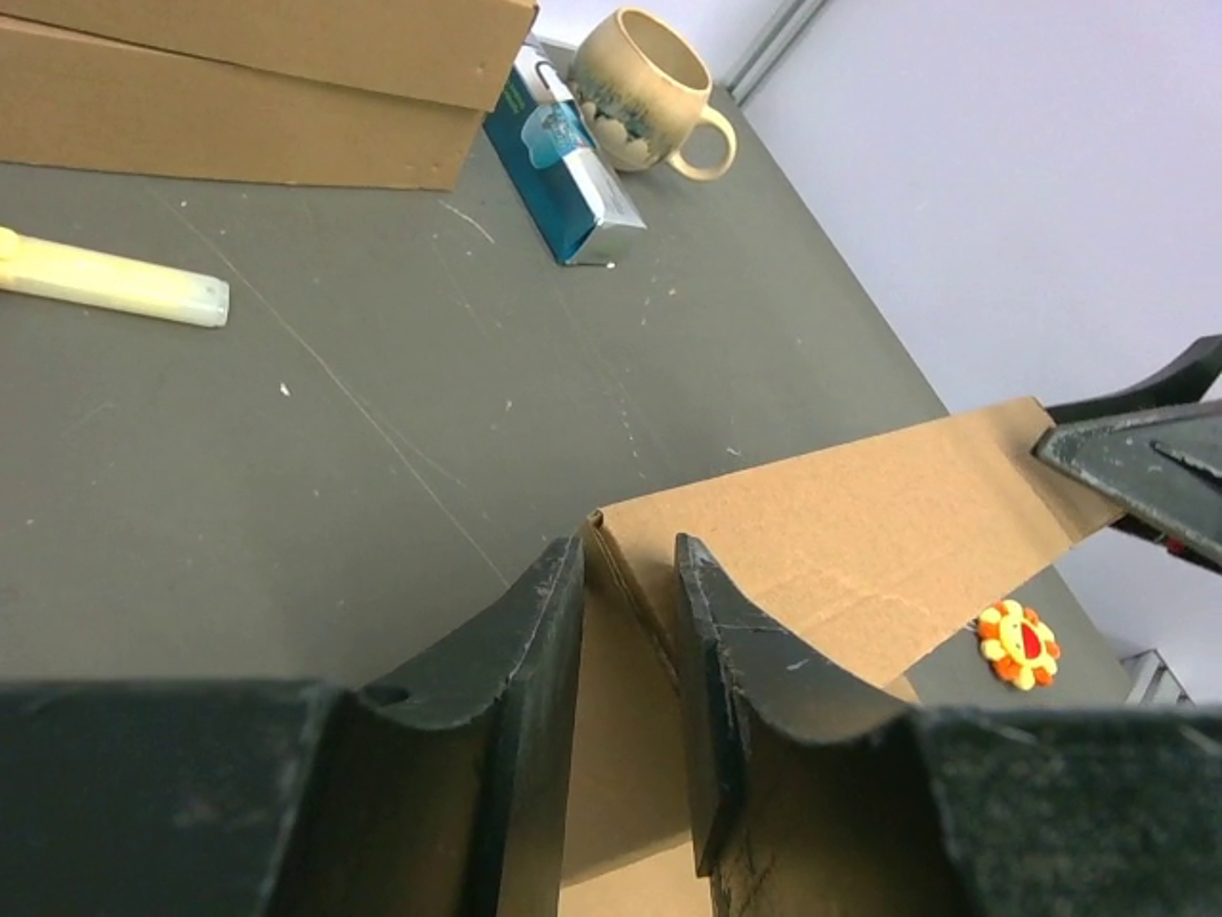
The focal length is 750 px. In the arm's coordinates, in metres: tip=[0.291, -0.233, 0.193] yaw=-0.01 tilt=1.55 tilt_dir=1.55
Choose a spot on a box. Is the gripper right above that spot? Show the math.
Box: at (841, 554)
Spot straight below the gripper: (625, 555)
Error right in the picture ≈ 0.063 m
Error up in the picture ≈ 0.021 m
Picture right, in the arm's axes = (cos(yaw), sin(yaw)) = (cos(-0.01), sin(-0.01)) = (1.000, -0.010)
Picture up, in the arm's axes = (-sin(yaw), cos(yaw)) = (0.010, 1.000)
Move = error right · picture right + error up · picture up = 0.063 · (1.000, -0.010) + 0.021 · (0.010, 1.000) = (0.063, 0.020) m
Target = tip + move = (0.291, -0.233) + (0.063, 0.020) = (0.354, -0.213) m
Length of the move = √(0.063² + 0.020²) = 0.066 m
Lined up (within 0.02 m)? 0.066 ≥ 0.02, so no
